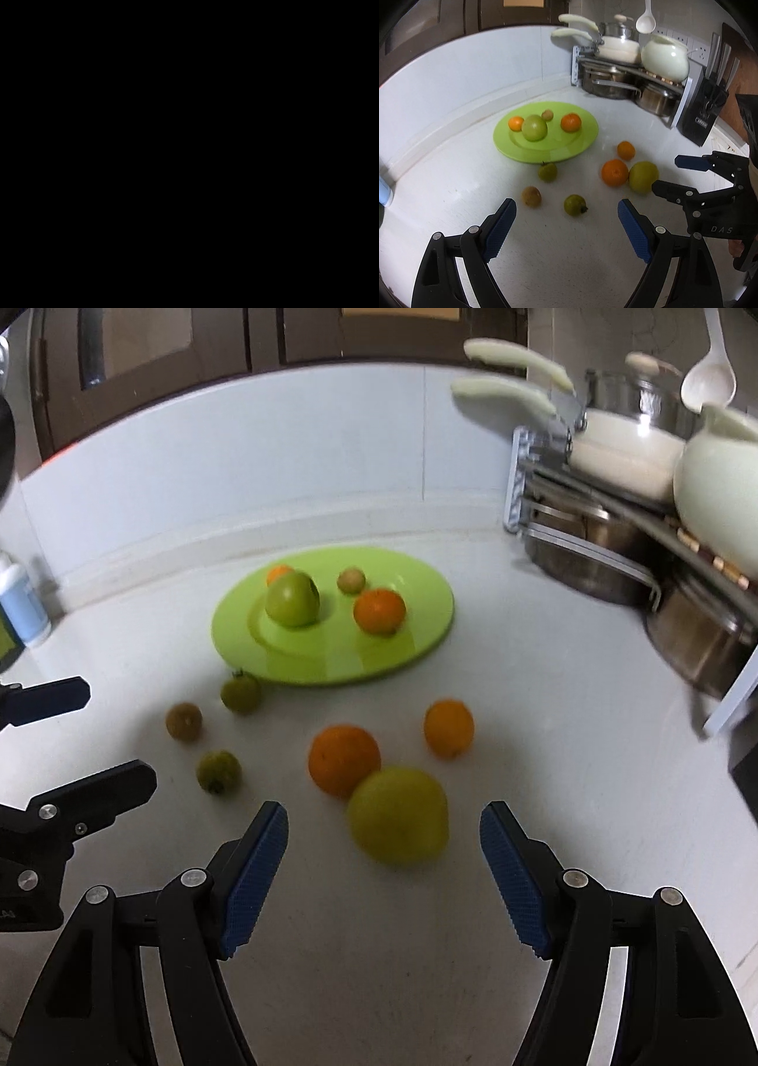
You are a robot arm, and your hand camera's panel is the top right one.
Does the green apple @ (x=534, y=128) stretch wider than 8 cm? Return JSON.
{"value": false}

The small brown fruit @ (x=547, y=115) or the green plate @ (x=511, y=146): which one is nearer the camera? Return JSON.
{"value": "green plate"}

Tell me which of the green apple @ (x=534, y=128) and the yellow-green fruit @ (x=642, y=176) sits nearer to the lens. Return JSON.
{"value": "yellow-green fruit"}

